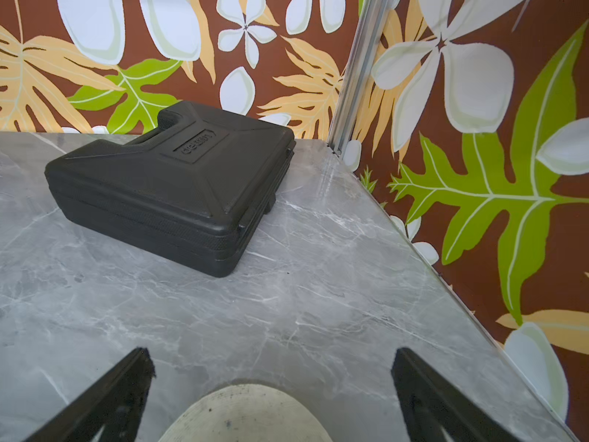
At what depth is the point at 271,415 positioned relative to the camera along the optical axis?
0.516ft

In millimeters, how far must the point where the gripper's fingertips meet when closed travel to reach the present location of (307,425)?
96

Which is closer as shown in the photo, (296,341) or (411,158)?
(296,341)

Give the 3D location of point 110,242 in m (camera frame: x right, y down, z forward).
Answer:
(-0.187, 0.020, 0.234)

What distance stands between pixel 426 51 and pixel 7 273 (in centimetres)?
53.0

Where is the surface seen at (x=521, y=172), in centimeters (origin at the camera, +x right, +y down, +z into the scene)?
(22.3, -4.5, 26.8)

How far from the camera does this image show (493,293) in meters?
0.301

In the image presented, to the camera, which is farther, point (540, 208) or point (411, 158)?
point (411, 158)

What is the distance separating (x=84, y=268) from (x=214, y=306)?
0.409ft

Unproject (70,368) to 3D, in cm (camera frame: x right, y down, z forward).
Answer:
(-15.4, 9.4, 15.5)

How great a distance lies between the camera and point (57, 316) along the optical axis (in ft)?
0.576

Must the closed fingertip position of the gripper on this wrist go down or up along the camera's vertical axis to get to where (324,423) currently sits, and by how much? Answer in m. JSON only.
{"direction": "down", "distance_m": 0.076}

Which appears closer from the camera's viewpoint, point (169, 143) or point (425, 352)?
point (425, 352)

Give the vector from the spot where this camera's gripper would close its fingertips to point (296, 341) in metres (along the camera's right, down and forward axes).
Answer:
(0.009, 0.042, 0.109)

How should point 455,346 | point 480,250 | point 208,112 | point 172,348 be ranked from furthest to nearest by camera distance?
point 208,112 > point 480,250 > point 455,346 > point 172,348

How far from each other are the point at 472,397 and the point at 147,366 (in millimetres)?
236

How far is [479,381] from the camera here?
216 mm

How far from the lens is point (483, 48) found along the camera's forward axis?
11.53 inches

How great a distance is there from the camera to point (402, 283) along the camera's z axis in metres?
0.276

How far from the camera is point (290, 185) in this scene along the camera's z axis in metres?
0.372

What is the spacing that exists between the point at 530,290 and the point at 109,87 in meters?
0.610

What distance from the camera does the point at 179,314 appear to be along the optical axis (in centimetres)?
19.8

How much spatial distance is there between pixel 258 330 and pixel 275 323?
15 millimetres

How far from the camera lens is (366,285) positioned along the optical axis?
0.864 ft

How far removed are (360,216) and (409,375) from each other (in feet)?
0.891

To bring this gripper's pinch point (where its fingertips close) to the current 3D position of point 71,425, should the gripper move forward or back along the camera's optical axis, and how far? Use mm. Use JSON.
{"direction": "back", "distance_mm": 39}

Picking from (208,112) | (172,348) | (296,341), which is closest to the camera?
(172,348)
